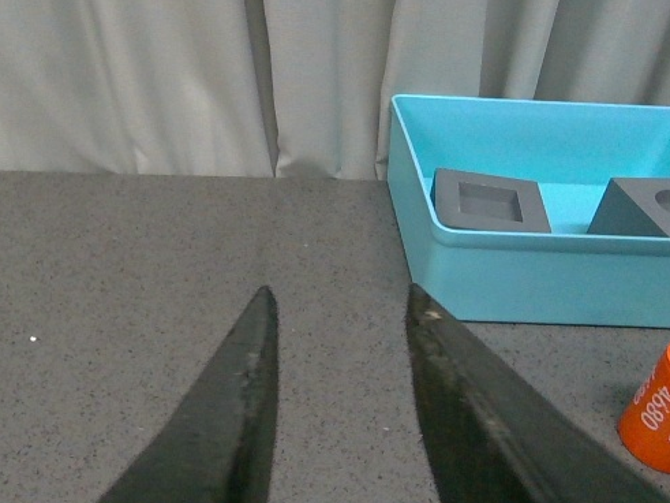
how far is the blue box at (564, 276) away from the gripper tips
0.382 metres
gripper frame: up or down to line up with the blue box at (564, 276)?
down
